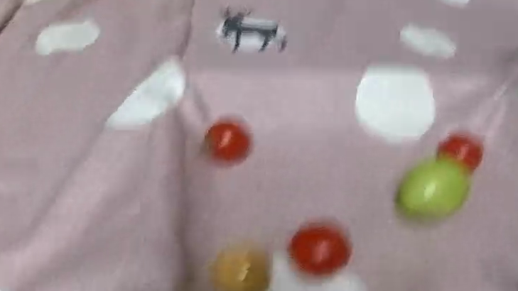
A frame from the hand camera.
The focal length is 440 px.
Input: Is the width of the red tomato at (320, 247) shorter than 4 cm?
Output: yep
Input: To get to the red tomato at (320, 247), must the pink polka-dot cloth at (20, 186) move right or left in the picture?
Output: right
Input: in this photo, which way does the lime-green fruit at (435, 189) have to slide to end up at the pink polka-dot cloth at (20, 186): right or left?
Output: left
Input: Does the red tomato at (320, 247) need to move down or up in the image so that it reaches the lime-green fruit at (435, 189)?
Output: up
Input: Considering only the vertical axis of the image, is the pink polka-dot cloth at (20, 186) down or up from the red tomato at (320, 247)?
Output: up
